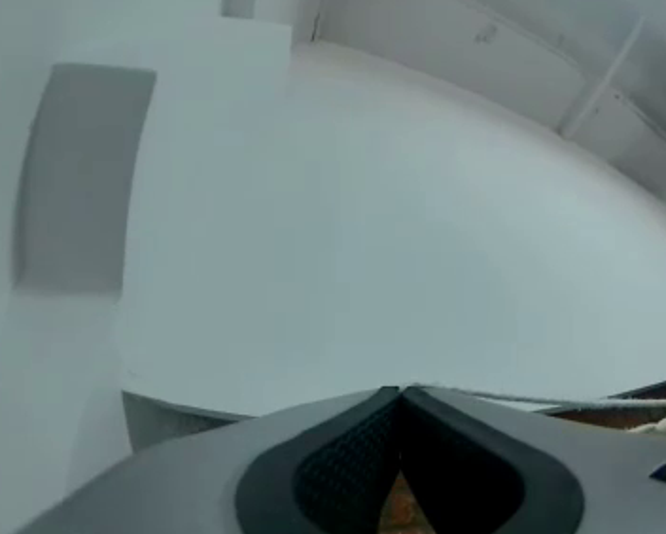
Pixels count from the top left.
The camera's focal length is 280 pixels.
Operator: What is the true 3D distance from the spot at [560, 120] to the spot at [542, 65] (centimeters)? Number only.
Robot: 44.9
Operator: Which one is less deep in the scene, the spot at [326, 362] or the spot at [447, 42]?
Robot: spot at [326, 362]
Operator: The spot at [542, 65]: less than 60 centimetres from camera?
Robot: No.
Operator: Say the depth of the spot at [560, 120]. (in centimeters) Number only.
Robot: 141.8
